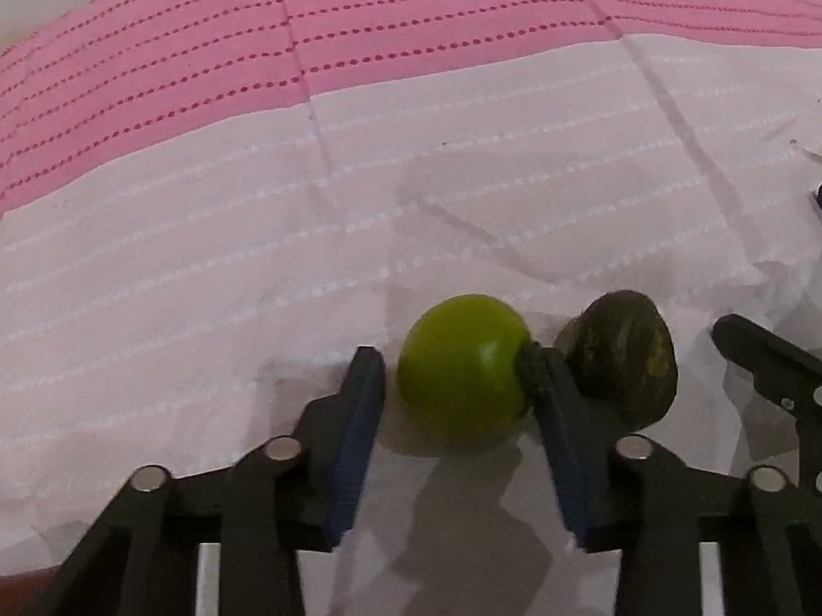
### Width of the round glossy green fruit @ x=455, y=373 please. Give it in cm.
About 2.8 centimeters.

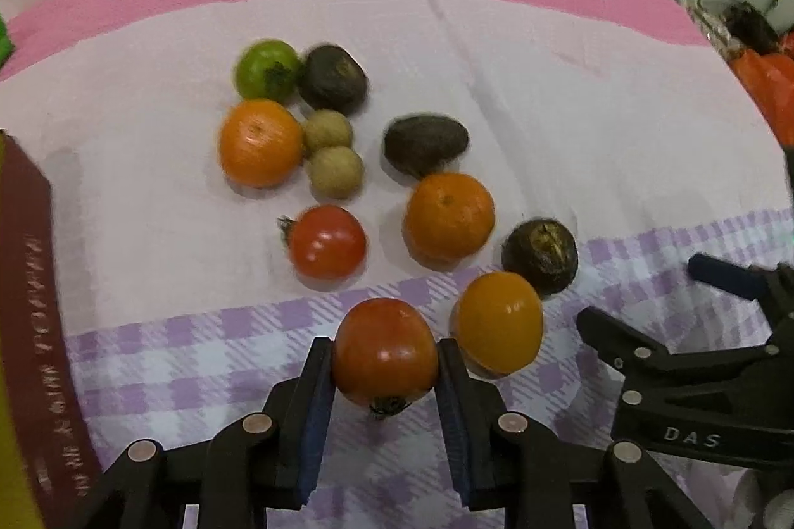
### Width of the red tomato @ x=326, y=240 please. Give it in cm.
About 3.1 centimeters.

